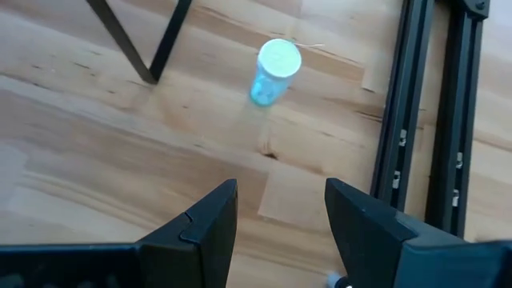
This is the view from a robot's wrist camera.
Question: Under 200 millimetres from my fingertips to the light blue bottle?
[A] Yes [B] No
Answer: A

